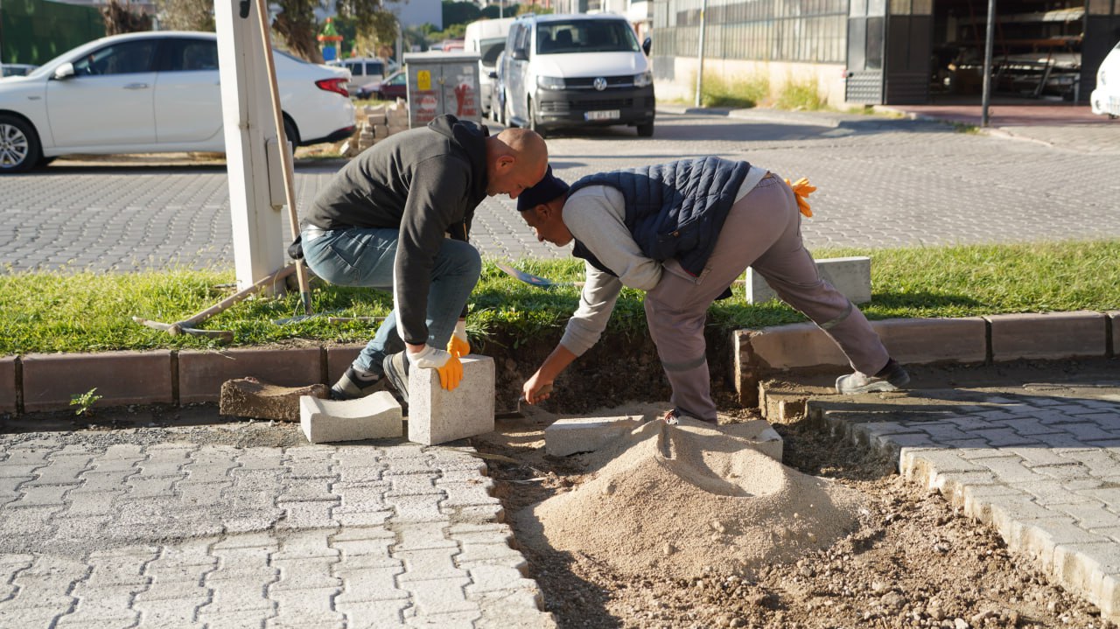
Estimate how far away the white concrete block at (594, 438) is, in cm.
438.3
